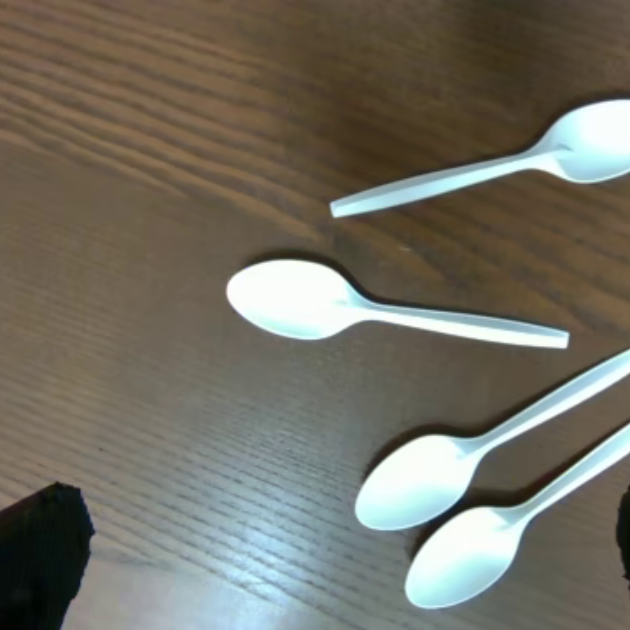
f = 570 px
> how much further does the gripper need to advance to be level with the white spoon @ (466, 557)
0.126m along the approach axis.
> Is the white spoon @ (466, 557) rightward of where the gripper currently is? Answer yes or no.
Yes
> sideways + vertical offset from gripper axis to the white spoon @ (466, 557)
It's 0.059m to the right and 0.156m down in the gripper's frame.
